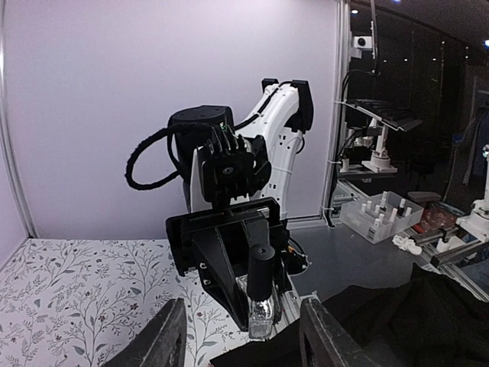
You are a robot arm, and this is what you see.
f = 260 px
Question: Relative to the gripper, is the black garment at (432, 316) on the left?
1) Yes 2) No
Answer: 2)

Question: in gripper frame, up/down to the black garment?
1) 254 millimeters down 2) 254 millimeters up
Answer: 1)

Question: how far in front of the tool tip is the black garment, along the approach
1) 123 millimeters 2) 78 millimeters
Answer: 1)

